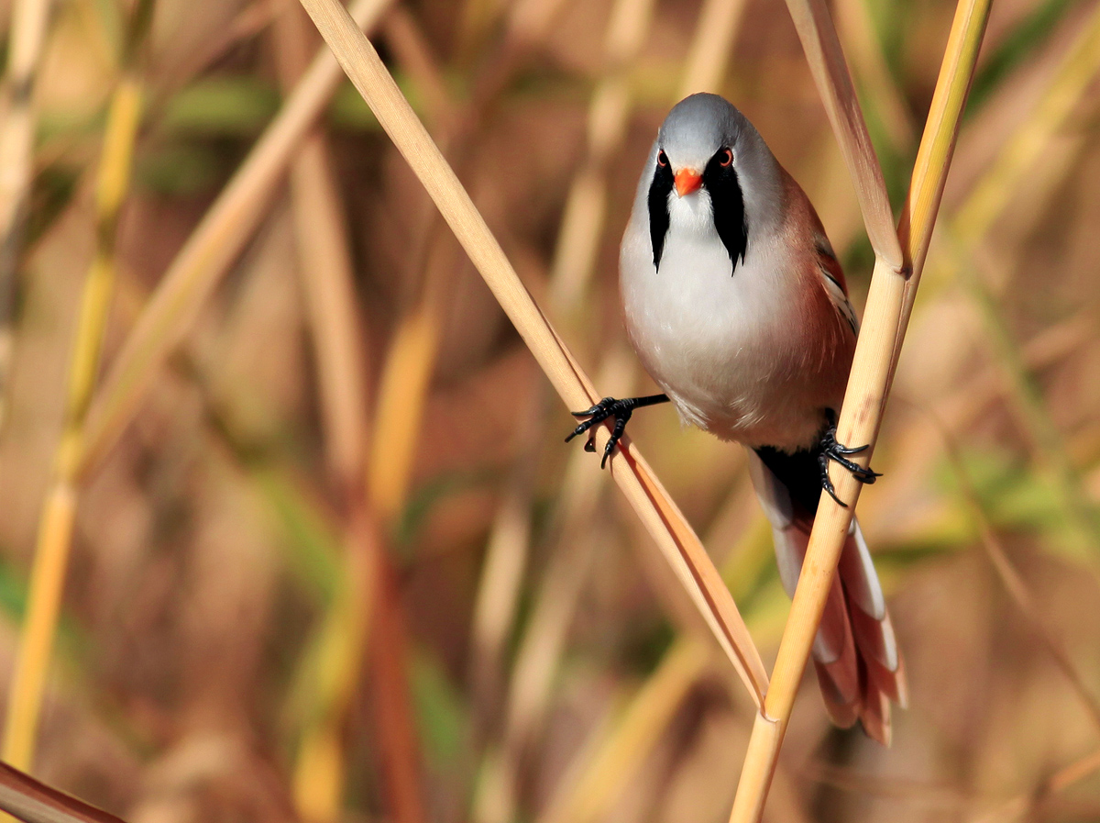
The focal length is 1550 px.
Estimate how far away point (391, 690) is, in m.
0.366
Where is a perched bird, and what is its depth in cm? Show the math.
Location: (755, 362)
Edges: (676, 106), (884, 740)
Apparent size = √((884 − 676)² + (740 − 106)²) = 667 px
True size ≈ 13.0 cm
Depth = focal length × true size / apparent size = 1550 × 13.0 / 667 = 30.2 cm
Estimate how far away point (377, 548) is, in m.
0.367
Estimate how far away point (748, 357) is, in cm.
29.8
